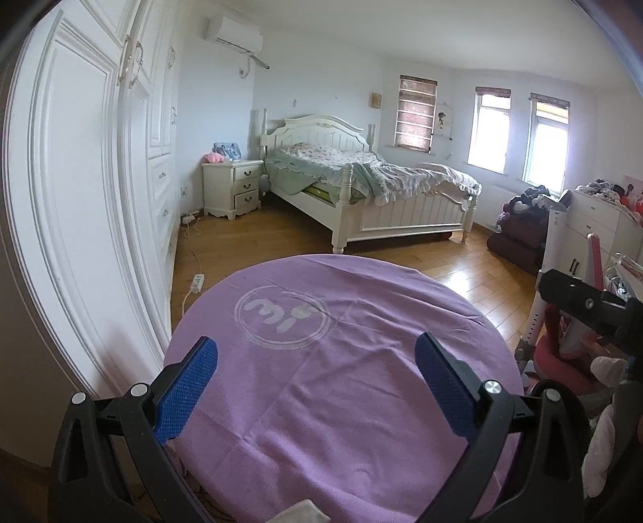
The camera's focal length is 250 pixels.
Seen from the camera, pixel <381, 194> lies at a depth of 1624 millimetres.
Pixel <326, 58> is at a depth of 2670 millimetres.
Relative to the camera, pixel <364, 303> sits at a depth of 438 millimetres.
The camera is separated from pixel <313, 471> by 178 millimetres.
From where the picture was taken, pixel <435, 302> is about 448 millimetres away.
